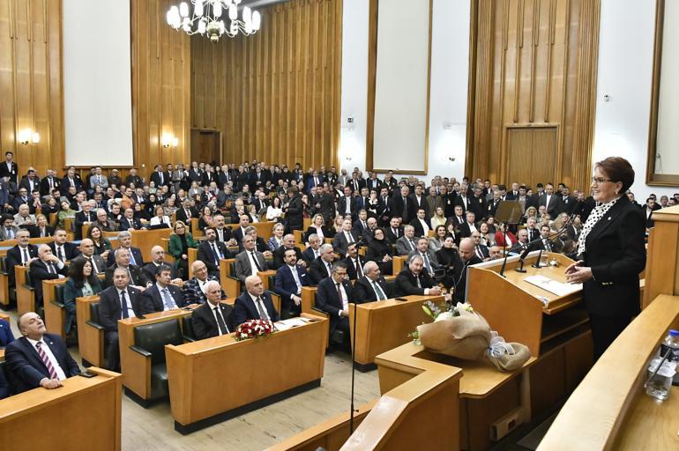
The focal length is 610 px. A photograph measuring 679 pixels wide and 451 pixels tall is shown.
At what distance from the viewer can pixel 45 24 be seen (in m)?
14.2

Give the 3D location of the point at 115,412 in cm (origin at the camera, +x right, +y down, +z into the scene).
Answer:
(-144, 121, 390)

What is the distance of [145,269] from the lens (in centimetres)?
684

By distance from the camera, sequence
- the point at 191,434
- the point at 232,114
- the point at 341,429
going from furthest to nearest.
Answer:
the point at 232,114 → the point at 191,434 → the point at 341,429

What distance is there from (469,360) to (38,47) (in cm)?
1421

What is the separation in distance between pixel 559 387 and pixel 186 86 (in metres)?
15.2

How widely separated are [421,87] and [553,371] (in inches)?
505

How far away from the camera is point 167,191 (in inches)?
519

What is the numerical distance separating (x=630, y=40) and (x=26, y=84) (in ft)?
44.1

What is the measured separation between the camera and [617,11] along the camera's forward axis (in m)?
12.8

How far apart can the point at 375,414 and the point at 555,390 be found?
2161 mm

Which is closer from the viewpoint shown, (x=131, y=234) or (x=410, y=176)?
(x=131, y=234)

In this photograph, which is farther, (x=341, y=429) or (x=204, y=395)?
(x=204, y=395)

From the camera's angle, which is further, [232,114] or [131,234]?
[232,114]

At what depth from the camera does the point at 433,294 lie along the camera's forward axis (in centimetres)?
614

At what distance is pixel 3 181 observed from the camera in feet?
38.4

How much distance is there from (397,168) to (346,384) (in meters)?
11.7

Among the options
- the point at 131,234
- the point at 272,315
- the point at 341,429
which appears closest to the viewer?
the point at 341,429

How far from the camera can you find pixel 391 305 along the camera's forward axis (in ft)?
18.8

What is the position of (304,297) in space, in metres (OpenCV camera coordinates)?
(-0.36, 0.75, 6.31)

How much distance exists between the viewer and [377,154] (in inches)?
672

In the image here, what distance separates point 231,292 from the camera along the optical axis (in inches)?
301

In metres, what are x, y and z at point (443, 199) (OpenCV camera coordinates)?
(2.19, -0.55, 12.74)
